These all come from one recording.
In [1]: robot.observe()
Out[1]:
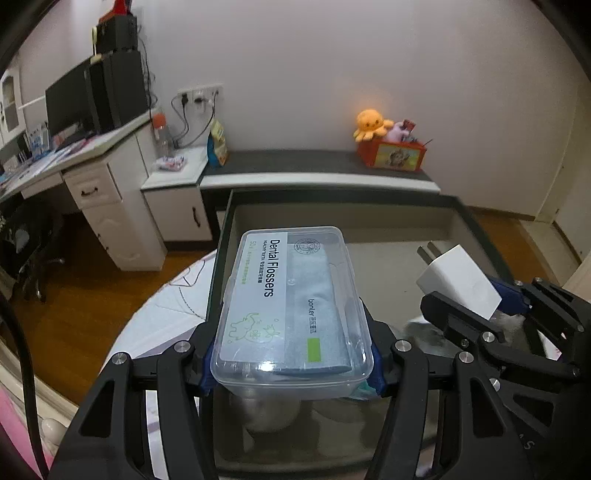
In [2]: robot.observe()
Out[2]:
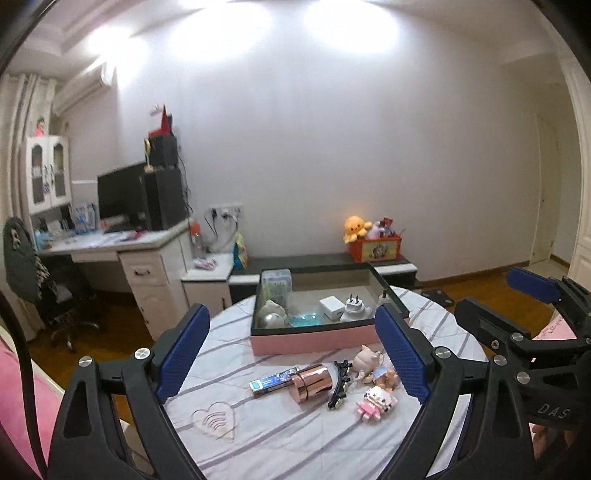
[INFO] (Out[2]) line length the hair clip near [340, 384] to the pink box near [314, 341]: 89 millimeters
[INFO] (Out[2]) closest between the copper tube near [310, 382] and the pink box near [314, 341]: The copper tube
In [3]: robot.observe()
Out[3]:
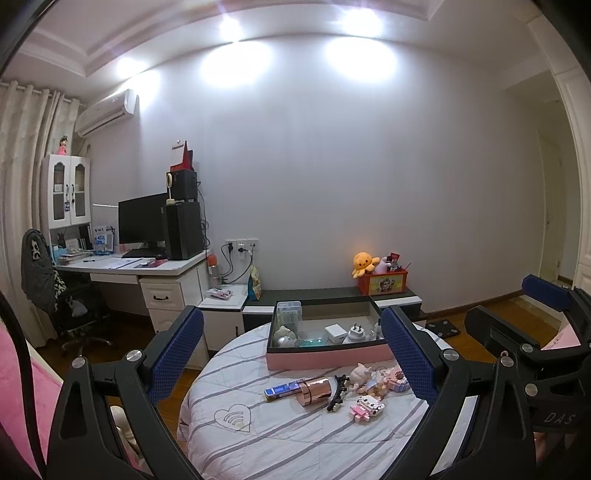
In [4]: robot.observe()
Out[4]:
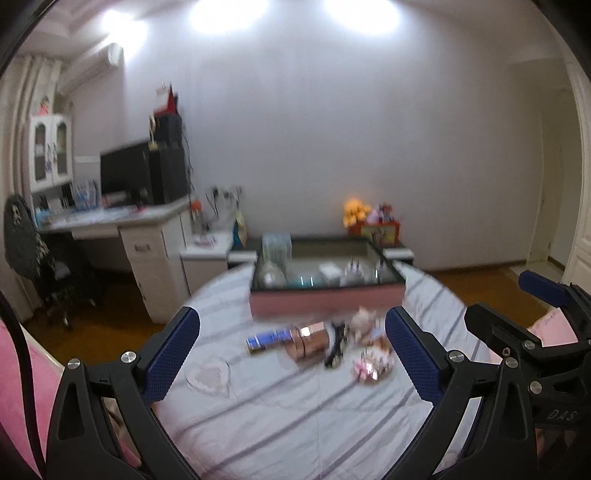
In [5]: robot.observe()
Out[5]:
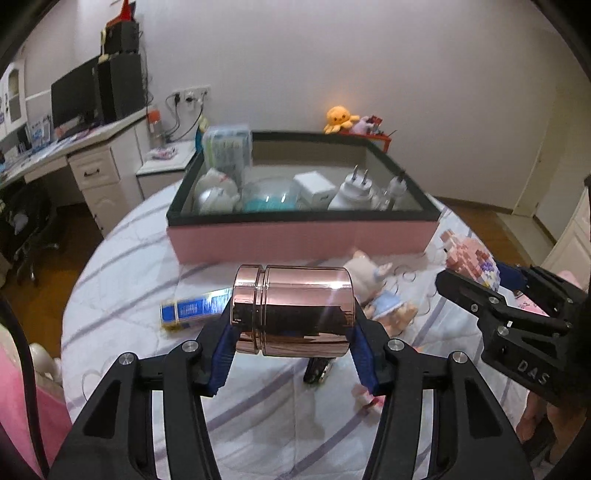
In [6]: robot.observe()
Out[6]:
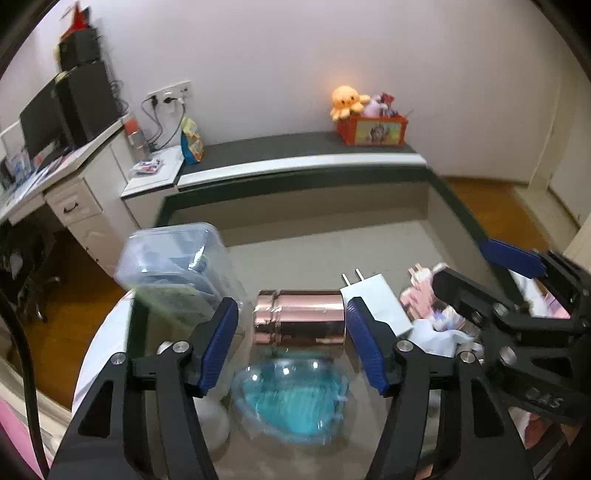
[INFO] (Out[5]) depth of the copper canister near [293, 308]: 89 millimeters
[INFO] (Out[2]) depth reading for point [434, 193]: 1472 millimeters
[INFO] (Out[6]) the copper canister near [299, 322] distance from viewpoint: 118 millimeters
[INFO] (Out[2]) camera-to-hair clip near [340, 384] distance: 267 millimeters
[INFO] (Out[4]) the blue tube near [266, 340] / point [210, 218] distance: 1370 millimeters
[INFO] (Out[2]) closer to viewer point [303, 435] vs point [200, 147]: Point [303, 435]
